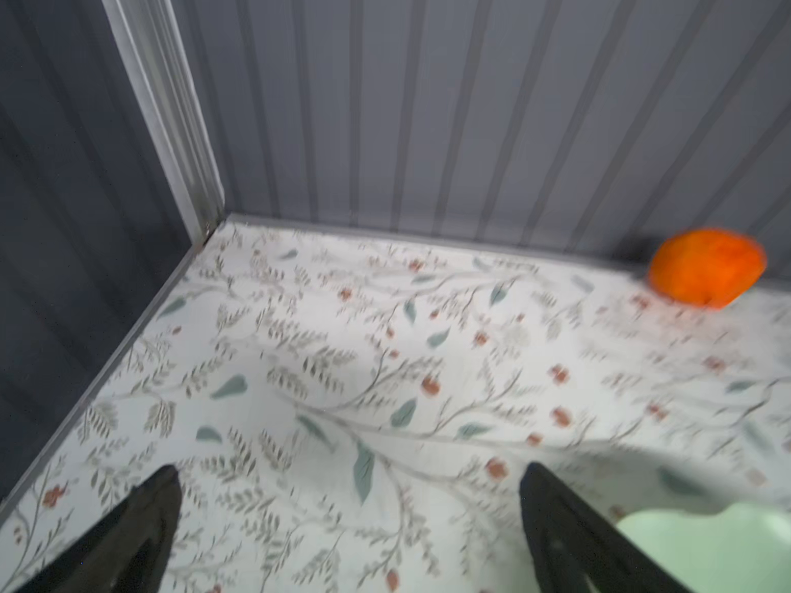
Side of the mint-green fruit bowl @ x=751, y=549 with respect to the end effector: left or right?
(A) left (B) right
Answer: B
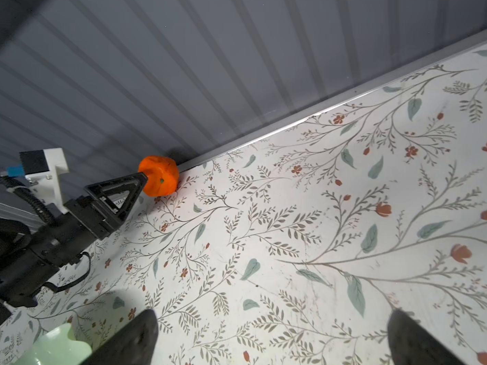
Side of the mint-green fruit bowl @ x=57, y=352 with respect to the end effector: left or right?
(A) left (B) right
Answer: A
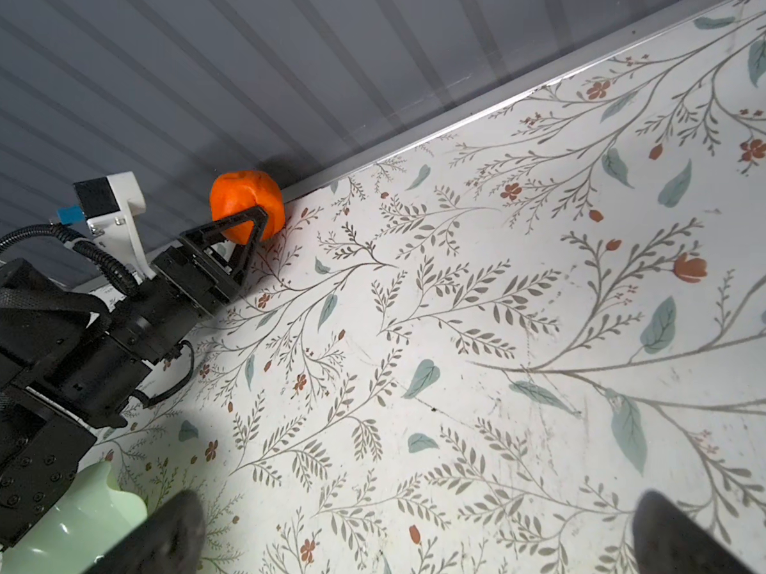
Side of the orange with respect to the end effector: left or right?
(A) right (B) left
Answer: B
